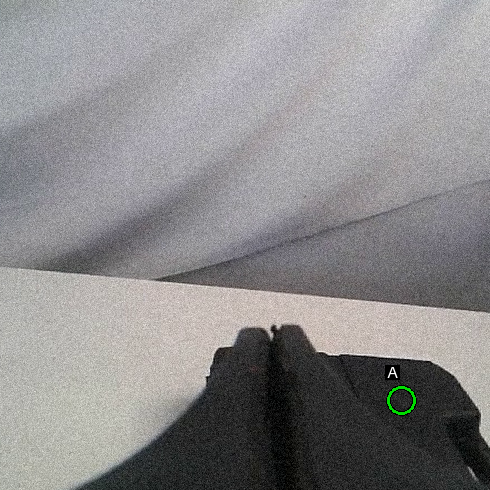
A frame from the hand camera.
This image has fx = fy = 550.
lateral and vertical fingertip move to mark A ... 107 millimeters to the right / 201 millimeters down.
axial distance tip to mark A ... 266 millimeters.
